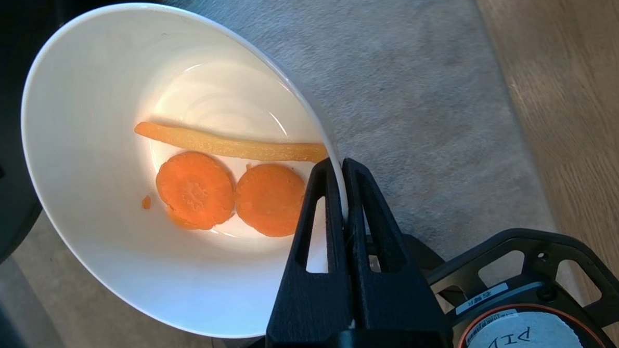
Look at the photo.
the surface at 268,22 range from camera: 72.1 cm
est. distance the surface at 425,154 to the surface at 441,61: 19.3 cm
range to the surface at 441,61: 66.5 cm
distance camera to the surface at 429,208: 75.7 cm
